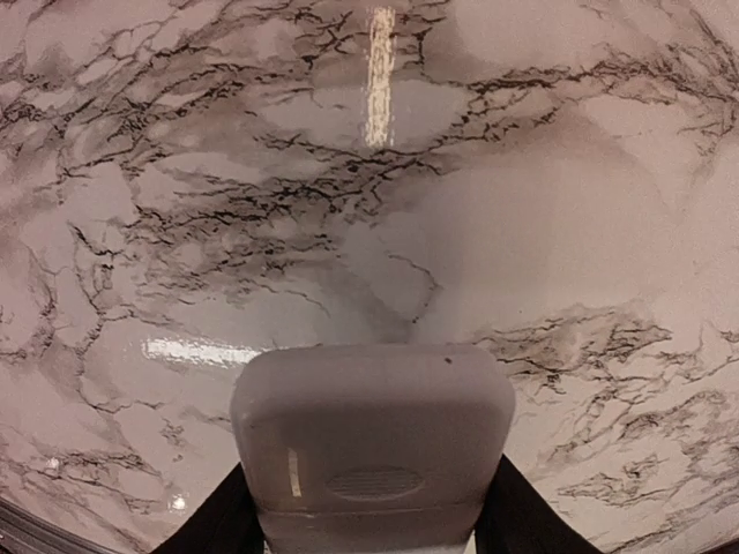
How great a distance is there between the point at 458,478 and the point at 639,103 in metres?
0.156

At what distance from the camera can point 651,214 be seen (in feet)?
0.450

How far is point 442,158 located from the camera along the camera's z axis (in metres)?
0.138

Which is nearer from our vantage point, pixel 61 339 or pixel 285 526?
pixel 285 526

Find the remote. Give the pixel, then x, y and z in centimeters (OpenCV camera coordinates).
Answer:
(372, 427), at (0.2, 2.7, 6.6)

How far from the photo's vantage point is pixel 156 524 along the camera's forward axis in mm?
202

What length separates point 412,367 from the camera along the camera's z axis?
68mm

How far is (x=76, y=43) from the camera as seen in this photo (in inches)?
5.13

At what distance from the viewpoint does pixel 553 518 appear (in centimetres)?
6.0

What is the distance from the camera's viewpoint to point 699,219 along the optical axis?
0.136 m

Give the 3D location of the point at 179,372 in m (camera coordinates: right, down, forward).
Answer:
(-0.083, 0.045, 0.167)

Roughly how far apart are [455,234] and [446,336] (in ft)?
0.134

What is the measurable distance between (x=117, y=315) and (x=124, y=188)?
0.059m

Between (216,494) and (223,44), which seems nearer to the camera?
(216,494)

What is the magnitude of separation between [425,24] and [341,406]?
0.132 meters

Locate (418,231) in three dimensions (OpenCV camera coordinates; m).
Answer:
(0.021, -0.016, 0.145)

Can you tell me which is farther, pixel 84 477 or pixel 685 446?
pixel 84 477

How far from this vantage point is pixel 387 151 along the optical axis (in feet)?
0.455
